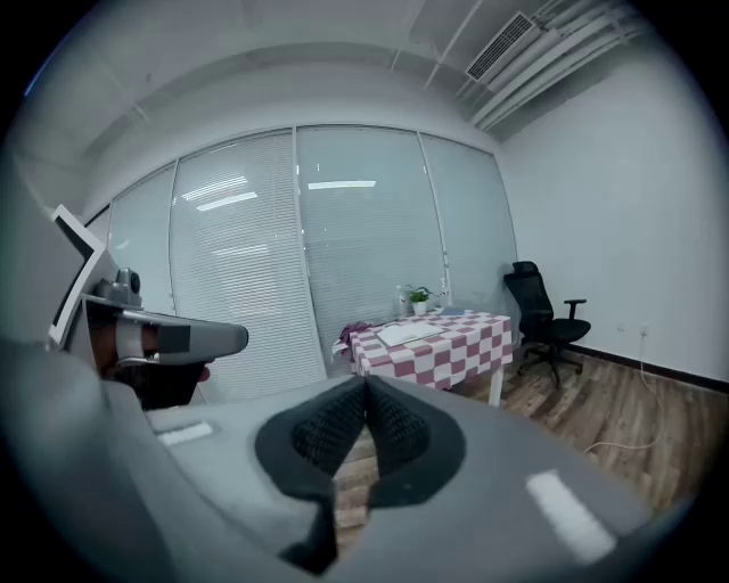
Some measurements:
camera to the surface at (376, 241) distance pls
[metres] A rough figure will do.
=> 1.24
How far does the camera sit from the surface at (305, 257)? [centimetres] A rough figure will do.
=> 112
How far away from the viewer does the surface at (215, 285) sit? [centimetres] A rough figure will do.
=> 98
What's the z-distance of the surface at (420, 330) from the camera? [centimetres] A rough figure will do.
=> 85
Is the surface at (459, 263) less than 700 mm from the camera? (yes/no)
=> No.
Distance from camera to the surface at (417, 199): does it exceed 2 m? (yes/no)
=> No.
